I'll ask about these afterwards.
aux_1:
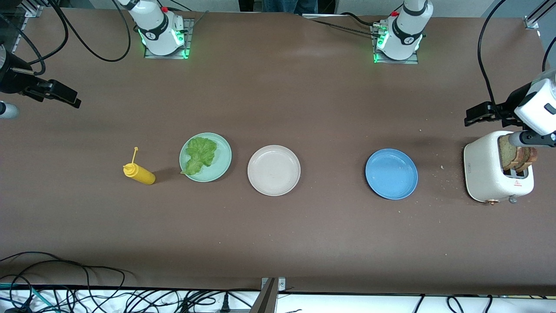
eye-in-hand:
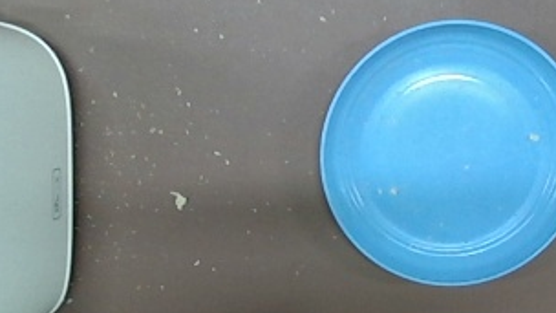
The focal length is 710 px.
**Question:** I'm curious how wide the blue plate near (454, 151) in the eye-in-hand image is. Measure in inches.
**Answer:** Around 7.8 inches, I'd say.

